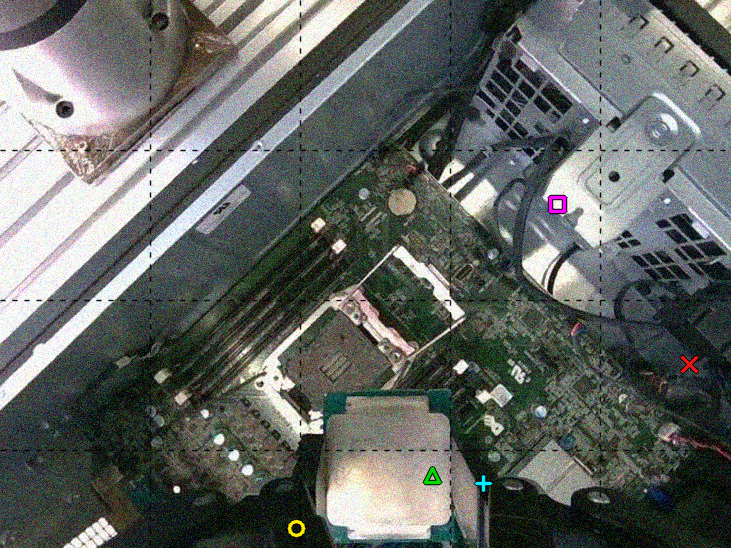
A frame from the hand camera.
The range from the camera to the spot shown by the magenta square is 240 millimetres.
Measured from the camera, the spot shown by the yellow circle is 92 millimetres away.
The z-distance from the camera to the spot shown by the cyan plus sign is 117 millimetres.
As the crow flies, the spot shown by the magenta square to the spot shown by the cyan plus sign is 170 millimetres.
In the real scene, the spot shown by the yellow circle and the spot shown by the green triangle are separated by 74 millimetres, point to point.
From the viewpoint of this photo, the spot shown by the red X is 299 millimetres away.
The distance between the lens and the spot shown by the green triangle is 154 millimetres.
